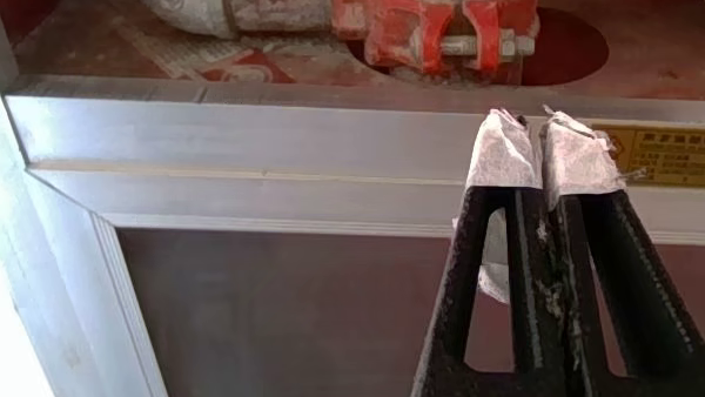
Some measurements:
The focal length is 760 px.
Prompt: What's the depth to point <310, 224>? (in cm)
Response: 38.2 centimetres

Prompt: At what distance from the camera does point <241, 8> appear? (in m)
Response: 0.400 metres

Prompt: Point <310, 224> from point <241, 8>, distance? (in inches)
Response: 4.6 inches

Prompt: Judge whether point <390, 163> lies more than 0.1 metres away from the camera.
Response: Yes

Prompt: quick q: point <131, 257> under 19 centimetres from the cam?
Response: No

